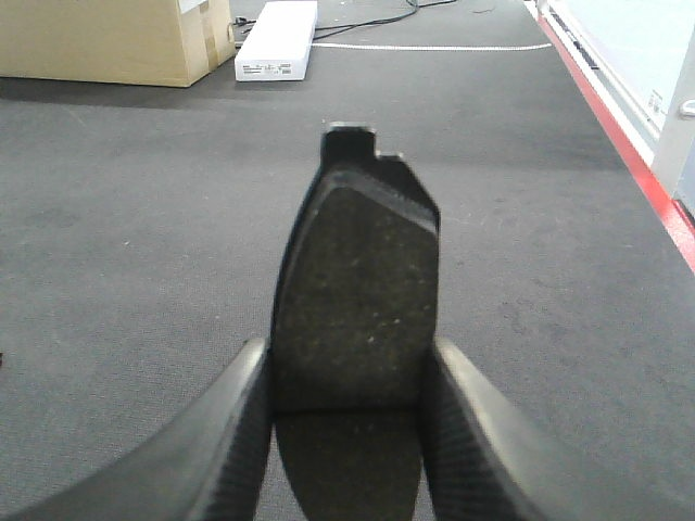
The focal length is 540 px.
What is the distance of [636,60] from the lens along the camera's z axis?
88.1 cm

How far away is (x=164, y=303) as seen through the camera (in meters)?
0.53

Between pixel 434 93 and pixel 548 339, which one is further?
pixel 434 93

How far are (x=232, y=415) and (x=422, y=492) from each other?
11.37 inches

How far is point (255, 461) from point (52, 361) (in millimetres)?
439

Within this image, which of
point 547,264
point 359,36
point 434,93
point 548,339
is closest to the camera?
point 548,339

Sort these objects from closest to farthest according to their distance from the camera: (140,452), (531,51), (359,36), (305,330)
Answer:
(140,452)
(305,330)
(531,51)
(359,36)

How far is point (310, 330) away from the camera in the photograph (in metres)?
0.12

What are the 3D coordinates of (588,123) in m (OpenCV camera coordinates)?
(0.393, -0.196, 0.878)

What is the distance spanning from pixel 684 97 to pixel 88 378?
0.75 meters

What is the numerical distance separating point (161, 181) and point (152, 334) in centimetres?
31.2

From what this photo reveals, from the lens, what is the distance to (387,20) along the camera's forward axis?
1.54 m

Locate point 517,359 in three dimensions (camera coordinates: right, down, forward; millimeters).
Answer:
(144, 99, 454)

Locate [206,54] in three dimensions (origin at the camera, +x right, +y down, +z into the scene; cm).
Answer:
(-29.0, -39.2, 111.8)

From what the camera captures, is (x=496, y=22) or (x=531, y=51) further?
(x=496, y=22)

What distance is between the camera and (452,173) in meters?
0.74

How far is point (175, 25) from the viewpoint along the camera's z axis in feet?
3.29

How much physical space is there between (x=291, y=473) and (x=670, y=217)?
0.64 meters

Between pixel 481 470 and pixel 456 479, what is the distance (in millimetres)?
15

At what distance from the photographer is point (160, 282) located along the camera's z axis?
1.811 ft

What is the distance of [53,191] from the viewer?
28.31 inches

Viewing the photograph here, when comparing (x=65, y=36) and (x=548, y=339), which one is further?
(x=65, y=36)

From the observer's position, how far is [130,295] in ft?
1.76
